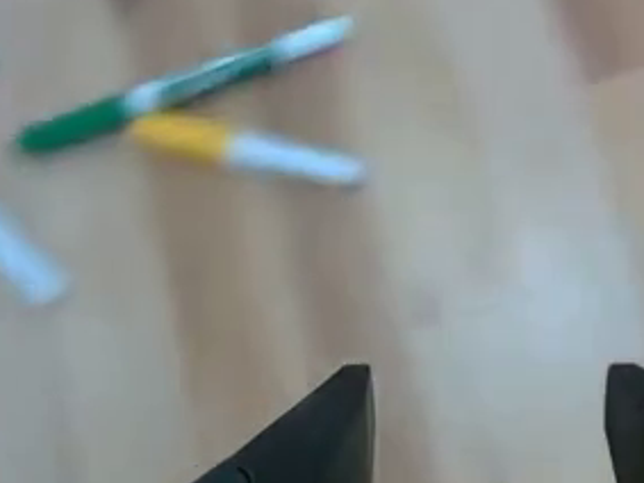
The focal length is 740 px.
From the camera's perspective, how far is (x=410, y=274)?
0.28 m

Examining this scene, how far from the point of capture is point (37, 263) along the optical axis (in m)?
0.29

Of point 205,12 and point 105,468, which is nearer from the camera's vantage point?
point 105,468

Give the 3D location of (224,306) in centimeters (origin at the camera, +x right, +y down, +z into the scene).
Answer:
(-3.6, 2.4, 28.3)

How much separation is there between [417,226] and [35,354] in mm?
150

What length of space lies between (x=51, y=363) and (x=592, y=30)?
9.74 inches

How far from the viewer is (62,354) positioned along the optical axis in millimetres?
285

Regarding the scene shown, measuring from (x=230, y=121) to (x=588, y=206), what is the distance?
0.473ft

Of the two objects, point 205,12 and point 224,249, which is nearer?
point 224,249

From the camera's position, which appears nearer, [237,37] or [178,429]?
[178,429]

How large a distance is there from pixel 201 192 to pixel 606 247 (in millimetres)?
158

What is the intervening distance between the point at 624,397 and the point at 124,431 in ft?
0.72

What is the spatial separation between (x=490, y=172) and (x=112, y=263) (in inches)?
5.85

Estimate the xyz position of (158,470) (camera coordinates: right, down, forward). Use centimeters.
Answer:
(-5.8, 8.2, 27.2)

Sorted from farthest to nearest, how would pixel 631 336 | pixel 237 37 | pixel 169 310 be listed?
pixel 237 37
pixel 169 310
pixel 631 336

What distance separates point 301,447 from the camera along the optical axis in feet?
0.26

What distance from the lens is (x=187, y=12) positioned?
1.025ft

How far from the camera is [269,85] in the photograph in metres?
0.30

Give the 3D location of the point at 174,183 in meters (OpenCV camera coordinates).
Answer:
(-0.056, -0.022, 0.296)

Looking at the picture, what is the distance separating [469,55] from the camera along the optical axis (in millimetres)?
296

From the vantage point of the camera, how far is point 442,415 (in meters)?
0.27

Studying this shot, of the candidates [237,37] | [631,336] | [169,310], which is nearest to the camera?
[631,336]

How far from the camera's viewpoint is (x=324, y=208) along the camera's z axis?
0.29m
